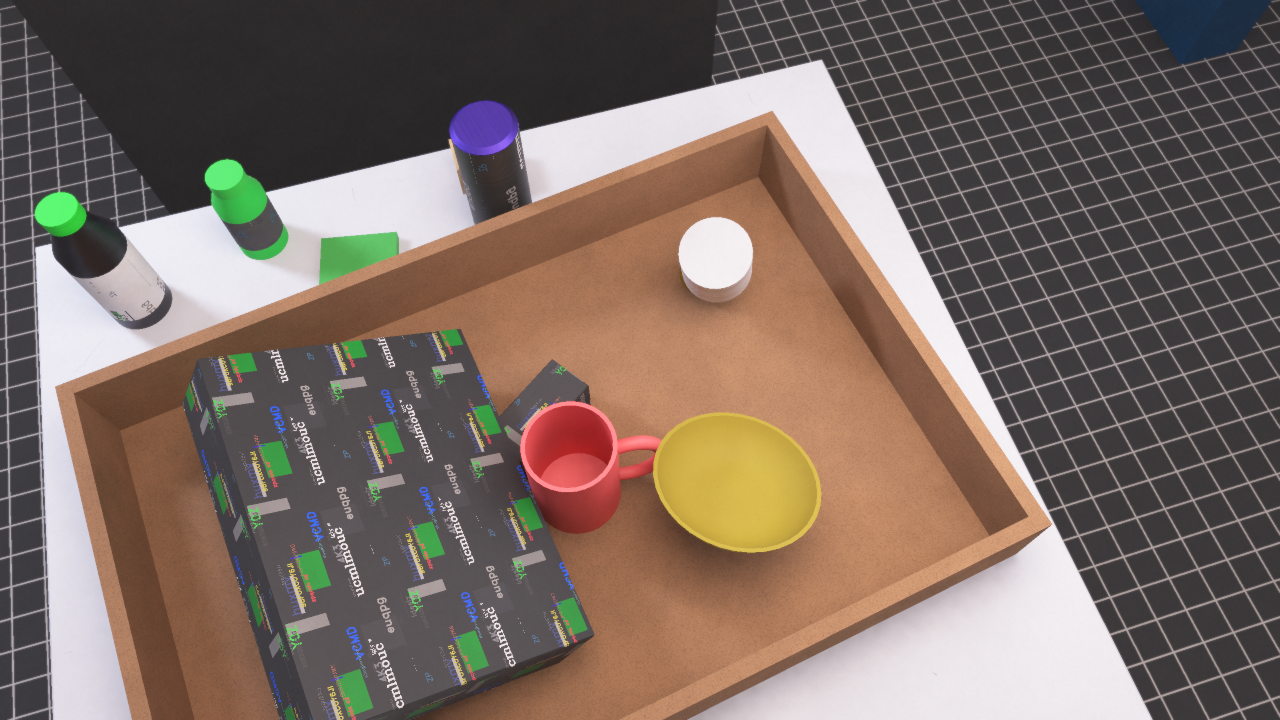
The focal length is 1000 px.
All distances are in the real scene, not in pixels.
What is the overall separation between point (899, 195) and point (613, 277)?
93.7cm

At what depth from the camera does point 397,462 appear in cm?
67.5

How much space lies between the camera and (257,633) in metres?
0.62

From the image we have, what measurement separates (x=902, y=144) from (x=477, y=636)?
51.80 inches

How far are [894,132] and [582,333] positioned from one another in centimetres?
106.7

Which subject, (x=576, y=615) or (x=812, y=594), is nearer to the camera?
(x=576, y=615)

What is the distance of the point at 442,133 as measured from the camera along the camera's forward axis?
1.35 metres

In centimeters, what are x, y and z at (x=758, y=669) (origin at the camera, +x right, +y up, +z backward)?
(7.6, -19.9, -64.3)

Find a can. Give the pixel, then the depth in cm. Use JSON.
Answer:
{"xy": [490, 159], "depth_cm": 76.5}

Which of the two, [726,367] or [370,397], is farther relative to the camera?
[726,367]

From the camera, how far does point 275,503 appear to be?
0.62 m

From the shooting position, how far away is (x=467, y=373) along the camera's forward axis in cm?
74.5

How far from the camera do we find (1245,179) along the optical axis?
1663mm

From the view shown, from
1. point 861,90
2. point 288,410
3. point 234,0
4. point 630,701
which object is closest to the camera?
point 288,410

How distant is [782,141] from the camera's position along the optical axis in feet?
2.73

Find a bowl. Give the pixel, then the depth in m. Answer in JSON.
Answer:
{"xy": [737, 482], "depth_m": 0.725}

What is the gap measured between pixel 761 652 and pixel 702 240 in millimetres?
310

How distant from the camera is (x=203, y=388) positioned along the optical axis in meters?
0.64

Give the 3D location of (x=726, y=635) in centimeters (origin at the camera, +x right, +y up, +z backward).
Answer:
(6.3, -19.9, -72.4)
